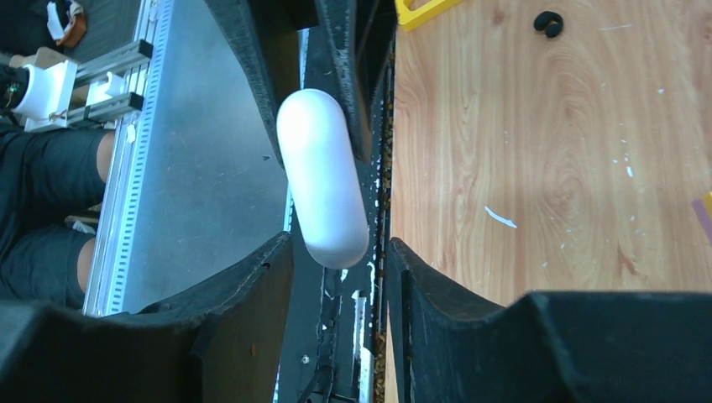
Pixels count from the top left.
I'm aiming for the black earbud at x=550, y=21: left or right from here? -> right
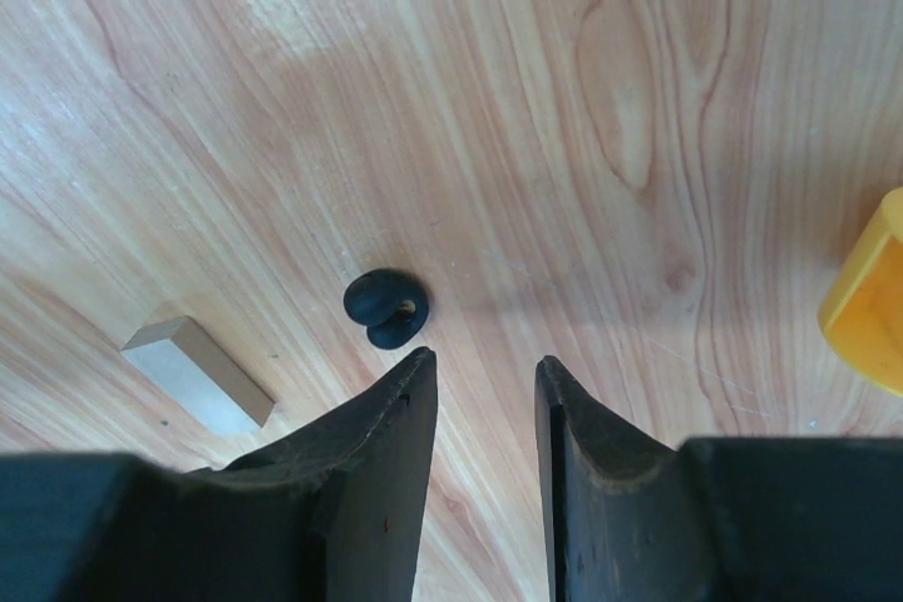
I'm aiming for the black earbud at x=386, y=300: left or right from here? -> left
